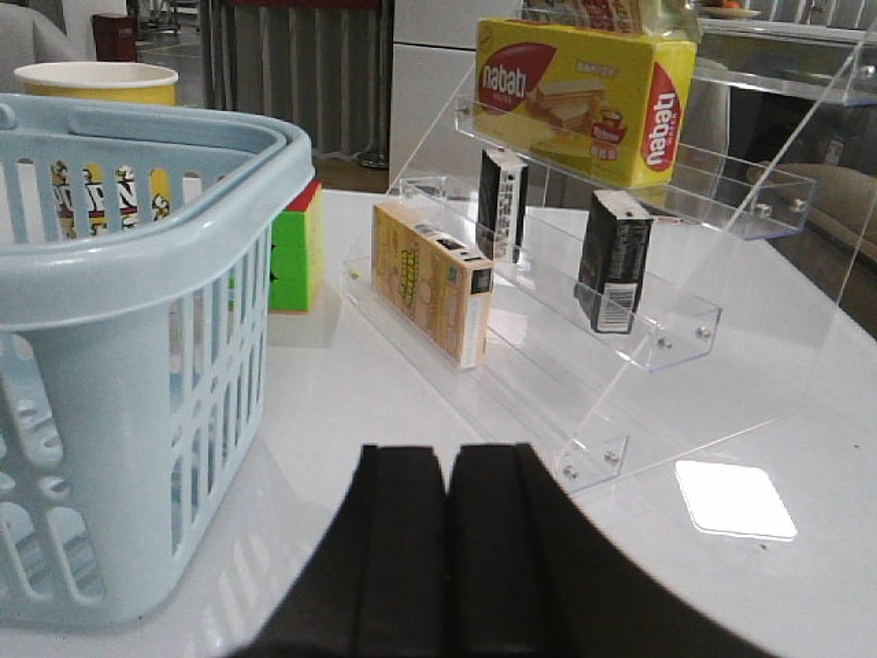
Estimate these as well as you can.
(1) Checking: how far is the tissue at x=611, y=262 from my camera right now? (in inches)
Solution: 15.1 in
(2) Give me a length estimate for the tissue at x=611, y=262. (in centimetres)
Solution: 8.3 cm
